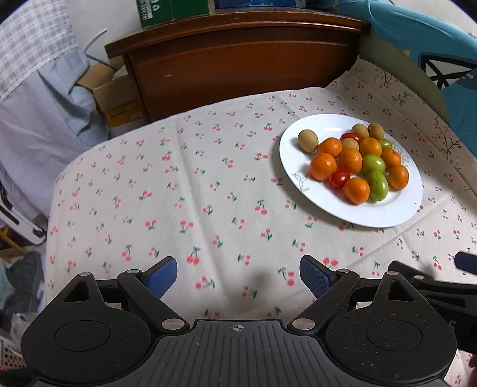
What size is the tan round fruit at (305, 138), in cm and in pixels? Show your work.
Actual size ≈ 2.9 cm
Edge pixels: (299, 132), (316, 148)
Size in the image = sqrt((316 - 299)^2 + (148 - 132)^2) = 23 px
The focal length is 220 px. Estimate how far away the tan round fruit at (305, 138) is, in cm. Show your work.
Distance from the camera = focal length * actual size / size in the image = 220 * 2.9 / 23 = 27.7 cm
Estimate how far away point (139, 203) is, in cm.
25.4
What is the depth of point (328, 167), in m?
0.229
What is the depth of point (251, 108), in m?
0.353
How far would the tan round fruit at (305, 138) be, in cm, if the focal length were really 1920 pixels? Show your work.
Distance from the camera = focal length * actual size / size in the image = 1920 * 2.9 / 23 = 242.1 cm
